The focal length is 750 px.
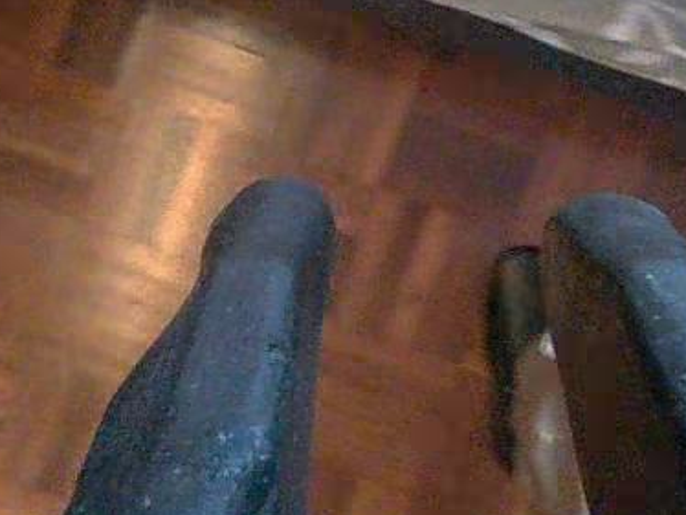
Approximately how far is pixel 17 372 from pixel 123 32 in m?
0.337

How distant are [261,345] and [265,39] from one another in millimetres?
636

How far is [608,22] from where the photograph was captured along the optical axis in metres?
0.399

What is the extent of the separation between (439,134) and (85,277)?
35.6 cm

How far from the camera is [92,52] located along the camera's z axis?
0.682 metres

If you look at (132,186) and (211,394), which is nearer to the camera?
(211,394)

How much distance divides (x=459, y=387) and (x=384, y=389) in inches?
2.72

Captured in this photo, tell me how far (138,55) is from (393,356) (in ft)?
1.199

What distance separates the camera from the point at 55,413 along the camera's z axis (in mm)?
721

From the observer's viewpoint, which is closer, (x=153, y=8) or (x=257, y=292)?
(x=257, y=292)

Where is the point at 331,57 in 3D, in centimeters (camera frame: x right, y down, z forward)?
(-1.2, -18.3, 66.1)

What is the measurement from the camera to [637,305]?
0.071m

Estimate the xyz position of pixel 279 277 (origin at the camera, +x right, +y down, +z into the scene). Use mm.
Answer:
(-6, 2, 75)

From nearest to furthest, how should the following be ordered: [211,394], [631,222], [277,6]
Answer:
[211,394]
[631,222]
[277,6]

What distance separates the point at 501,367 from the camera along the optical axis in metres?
0.633

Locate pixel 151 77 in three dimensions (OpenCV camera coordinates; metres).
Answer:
(-0.179, -0.167, 0.677)

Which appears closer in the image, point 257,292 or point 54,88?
point 257,292

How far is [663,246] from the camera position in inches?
3.08

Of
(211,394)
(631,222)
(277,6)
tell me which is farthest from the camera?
(277,6)

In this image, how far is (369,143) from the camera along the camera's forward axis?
2.191 feet

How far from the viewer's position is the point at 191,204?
0.684 meters

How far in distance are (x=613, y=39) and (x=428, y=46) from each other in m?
0.254

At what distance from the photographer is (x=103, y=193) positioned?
69.4 cm
